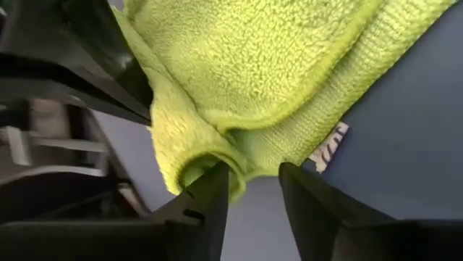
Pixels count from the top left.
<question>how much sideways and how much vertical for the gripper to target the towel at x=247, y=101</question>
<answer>0.2 cm to the left; 2.6 cm up</answer>
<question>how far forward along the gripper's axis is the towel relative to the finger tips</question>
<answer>About 3.0 cm</answer>
